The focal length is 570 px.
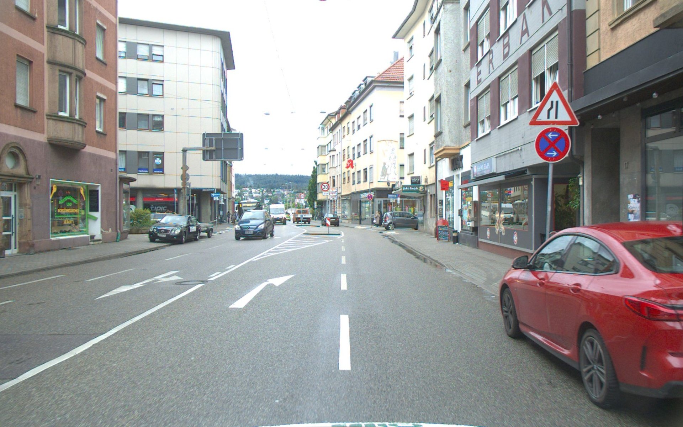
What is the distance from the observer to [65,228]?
24.6 m

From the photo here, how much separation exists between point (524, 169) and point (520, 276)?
33.9 feet

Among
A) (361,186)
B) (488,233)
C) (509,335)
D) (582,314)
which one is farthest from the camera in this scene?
(361,186)

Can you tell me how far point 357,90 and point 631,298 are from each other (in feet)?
230

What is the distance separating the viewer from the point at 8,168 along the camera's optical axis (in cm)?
1954

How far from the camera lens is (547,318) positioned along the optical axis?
611 centimetres

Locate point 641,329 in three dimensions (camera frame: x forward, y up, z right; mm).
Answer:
(4222, -838, 2164)

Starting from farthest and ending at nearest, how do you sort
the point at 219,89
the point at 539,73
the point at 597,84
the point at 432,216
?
the point at 219,89
the point at 432,216
the point at 539,73
the point at 597,84

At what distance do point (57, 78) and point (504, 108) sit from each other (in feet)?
59.8

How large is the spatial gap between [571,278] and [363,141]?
205 ft

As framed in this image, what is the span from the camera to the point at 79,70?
23264 millimetres

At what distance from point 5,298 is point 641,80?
1184cm

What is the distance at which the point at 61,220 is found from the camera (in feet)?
76.9

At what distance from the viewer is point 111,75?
28053mm

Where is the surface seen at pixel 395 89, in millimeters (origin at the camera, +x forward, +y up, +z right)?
(60290, 12013, 5034)

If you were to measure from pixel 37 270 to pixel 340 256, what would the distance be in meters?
9.48

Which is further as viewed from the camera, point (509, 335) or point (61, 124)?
point (61, 124)

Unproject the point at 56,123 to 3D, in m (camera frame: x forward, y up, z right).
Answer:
(22.28, 3.20, -11.27)

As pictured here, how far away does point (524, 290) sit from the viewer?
6.87m

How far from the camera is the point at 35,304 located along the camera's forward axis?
984cm

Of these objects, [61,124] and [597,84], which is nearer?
[597,84]

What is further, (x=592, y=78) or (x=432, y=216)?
(x=432, y=216)

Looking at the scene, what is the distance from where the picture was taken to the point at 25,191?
810 inches
